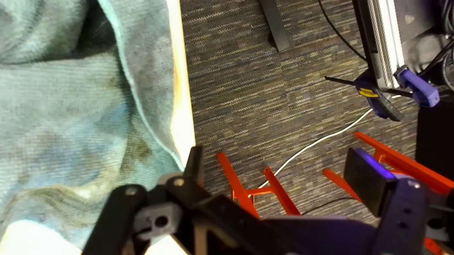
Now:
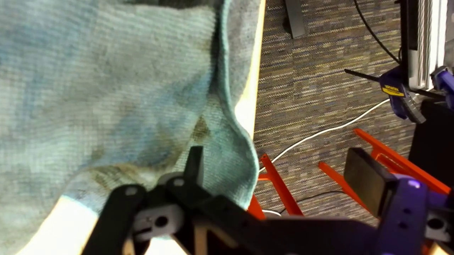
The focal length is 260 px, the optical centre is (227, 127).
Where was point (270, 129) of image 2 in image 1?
[269, 141]
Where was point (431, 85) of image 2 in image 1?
[396, 84]
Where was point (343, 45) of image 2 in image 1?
[330, 52]
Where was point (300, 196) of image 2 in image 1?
[309, 206]
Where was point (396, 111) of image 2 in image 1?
[377, 111]
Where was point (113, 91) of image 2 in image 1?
[34, 127]
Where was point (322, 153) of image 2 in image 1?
[325, 160]
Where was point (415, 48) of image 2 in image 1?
[376, 51]
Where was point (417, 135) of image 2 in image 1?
[420, 132]
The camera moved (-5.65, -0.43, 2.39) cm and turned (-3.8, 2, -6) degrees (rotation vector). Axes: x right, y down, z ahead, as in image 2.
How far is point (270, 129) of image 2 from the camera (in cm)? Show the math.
Match in image 1: (269, 141)
Lens distortion: small
Without the rotation = (269, 141) rotated by (3.8, -2, 6) degrees = (259, 128)
Parallax in x = 259 - 270 = -11 px
Pixels from centre = 259 - 227 = 32 px
Depth = (focal length · move right - pixels from centre · move ahead) / parallax = (260 · (-5.65) - 32 · 2.39) / (-11) = (-1469 - 76.48) / (-11) = -1545.48 / (-11) = 140.5 cm
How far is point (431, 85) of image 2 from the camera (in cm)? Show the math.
Match in image 1: (396, 84)
Lens distortion: small
Without the rotation = (396, 84) rotated by (3.8, -2, 6) degrees = (390, 85)
Parallax in x = 390 - 431 = -41 px
Pixels from centre = 390 - 227 = 163 px
Depth = (focal length · move right - pixels from centre · move ahead) / parallax = (260 · (-5.65) - 163 · 2.39) / (-41) = (-1469 - 389.57) / (-41) = -1858.57 / (-41) = 45.3 cm
